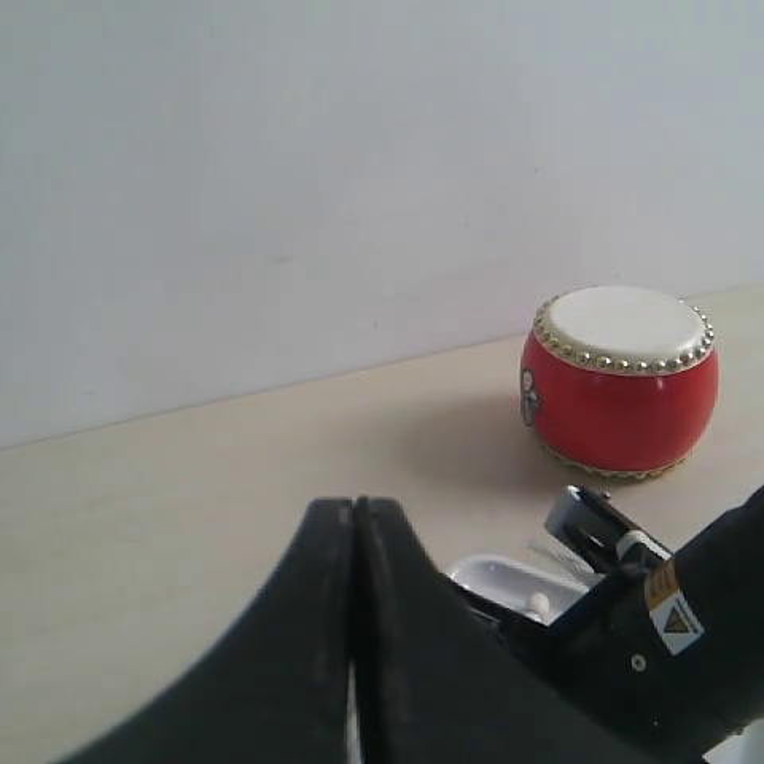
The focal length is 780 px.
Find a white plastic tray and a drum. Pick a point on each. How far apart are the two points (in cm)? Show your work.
White plastic tray: pixel (492, 576), depth ≈ 49.8 cm
Drum: pixel (619, 358), depth ≈ 53.4 cm
Offset in the image plane ≈ 16.6 cm
Depth offset = 53.4 - 49.8 = 3.6 cm
Straight-line distance = √(offset in the image plane² + depth offset²) = √(16.6² + 3.6²) = 17.0 cm
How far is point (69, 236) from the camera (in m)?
0.593
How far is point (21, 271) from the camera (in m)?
0.596
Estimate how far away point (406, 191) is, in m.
0.660
